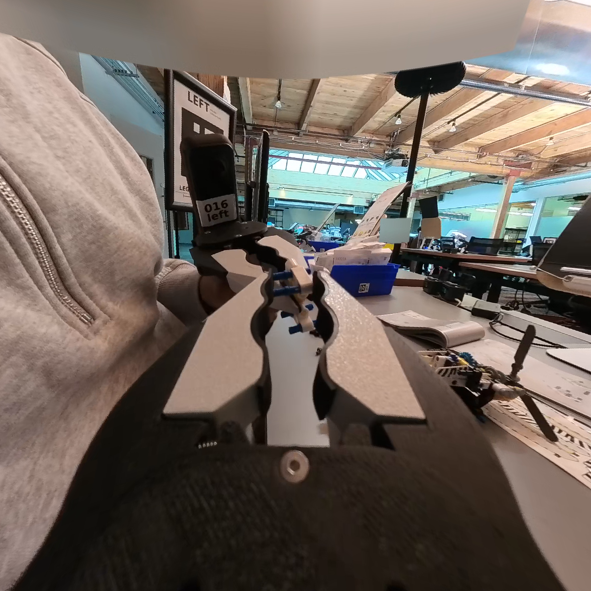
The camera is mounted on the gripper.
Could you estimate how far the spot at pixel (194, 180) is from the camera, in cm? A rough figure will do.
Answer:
The camera is 23 cm from the spot at pixel (194, 180).
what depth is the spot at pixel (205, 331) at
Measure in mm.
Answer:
Close to 89 mm.
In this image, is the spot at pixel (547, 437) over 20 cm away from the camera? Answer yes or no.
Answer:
Yes
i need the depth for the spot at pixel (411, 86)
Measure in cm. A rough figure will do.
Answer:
Its depth is about 165 cm.
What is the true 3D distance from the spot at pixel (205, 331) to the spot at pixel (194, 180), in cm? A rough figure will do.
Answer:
roughly 19 cm
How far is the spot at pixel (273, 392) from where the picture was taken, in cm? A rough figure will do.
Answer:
I'd estimate 29 cm.
